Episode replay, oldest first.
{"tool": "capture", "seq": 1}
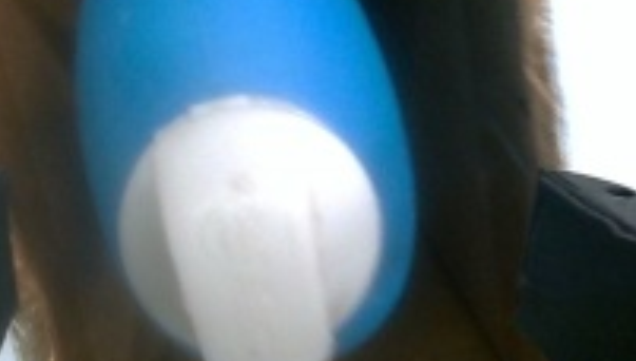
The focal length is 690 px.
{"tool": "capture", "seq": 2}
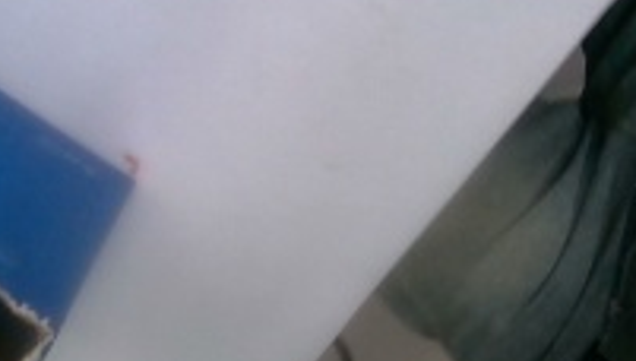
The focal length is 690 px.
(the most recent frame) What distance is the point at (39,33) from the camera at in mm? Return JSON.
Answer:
{"answer_mm": 320}
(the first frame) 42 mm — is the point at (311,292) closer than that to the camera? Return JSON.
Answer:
{"answer": false}
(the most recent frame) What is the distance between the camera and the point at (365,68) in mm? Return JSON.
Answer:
{"answer_mm": 346}
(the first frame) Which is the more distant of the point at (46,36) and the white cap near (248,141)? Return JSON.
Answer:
{"answer": "point at (46,36)"}
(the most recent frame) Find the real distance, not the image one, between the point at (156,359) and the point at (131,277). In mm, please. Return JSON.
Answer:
{"answer_mm": 51}
